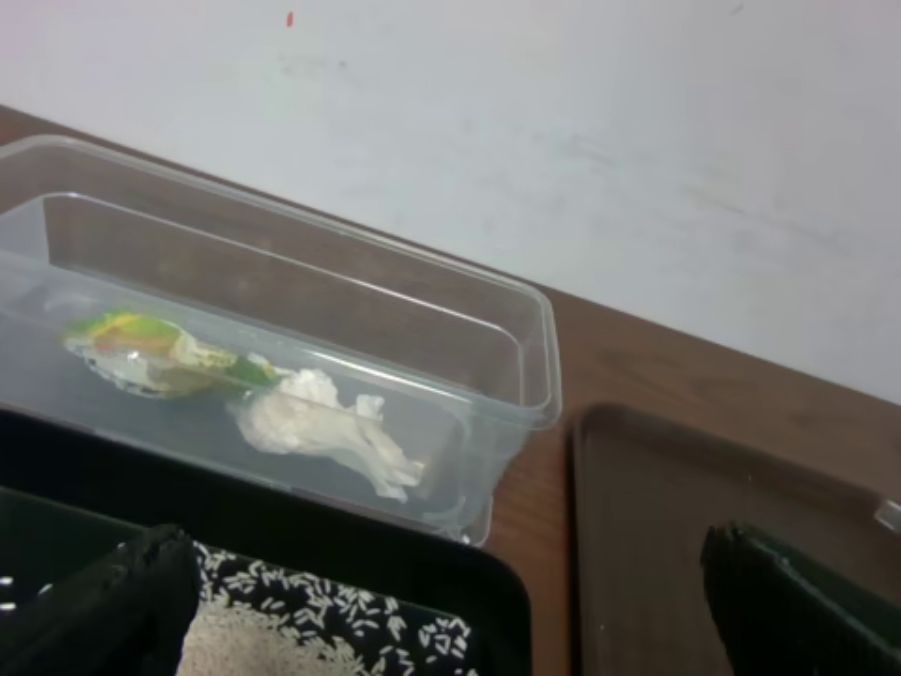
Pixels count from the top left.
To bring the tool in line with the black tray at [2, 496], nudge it left.
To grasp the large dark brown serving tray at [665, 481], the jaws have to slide right.
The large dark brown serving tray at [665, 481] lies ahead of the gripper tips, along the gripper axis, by 27 centimetres.
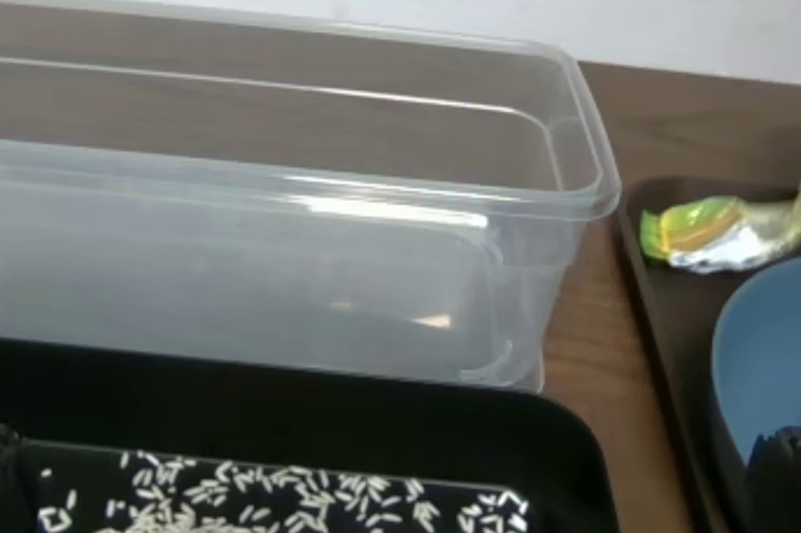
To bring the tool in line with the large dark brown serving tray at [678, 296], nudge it right.
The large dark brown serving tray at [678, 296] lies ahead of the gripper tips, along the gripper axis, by 23 centimetres.
